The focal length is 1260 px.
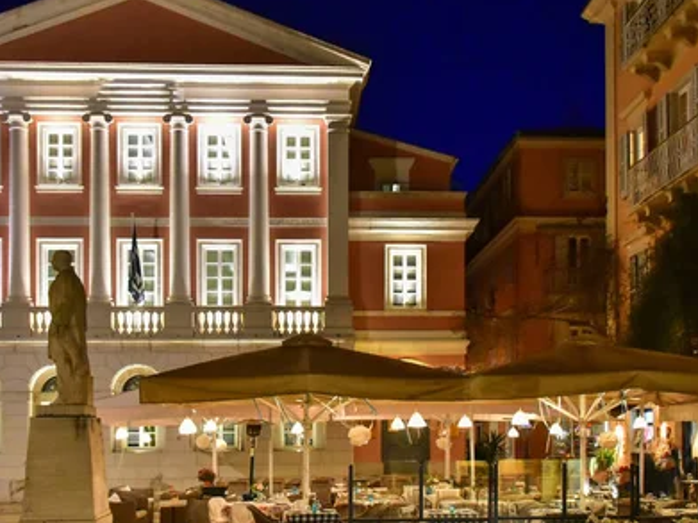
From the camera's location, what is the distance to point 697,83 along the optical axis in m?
25.0

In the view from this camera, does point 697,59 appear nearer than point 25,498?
No

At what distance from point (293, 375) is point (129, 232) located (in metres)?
18.9

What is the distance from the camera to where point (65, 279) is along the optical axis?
1764cm

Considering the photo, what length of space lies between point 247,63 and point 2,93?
21.5ft

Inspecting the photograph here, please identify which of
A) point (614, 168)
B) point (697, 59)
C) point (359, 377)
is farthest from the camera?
point (614, 168)

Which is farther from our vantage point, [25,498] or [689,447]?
[689,447]

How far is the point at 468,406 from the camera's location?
71.7ft

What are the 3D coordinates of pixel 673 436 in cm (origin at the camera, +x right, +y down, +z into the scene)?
(667, 360, 2620)

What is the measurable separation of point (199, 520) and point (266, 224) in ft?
45.9

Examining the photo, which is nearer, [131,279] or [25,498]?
[25,498]

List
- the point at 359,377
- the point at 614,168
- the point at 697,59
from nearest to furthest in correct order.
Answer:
the point at 359,377 → the point at 697,59 → the point at 614,168

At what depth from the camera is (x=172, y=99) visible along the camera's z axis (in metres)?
33.6

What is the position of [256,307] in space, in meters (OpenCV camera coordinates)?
(-2.47, 1.24, 33.47)

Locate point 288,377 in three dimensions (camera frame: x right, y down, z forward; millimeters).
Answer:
(-777, 1486, 16105)

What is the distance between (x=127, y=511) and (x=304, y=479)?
3967 millimetres

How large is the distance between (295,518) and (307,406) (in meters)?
2.05

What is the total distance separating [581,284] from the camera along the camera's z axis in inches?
1357

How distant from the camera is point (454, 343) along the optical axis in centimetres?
3577

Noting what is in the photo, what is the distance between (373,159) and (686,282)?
1448cm

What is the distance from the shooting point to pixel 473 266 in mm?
51508

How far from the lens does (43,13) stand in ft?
109

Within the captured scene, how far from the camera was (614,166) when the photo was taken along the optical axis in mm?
30590
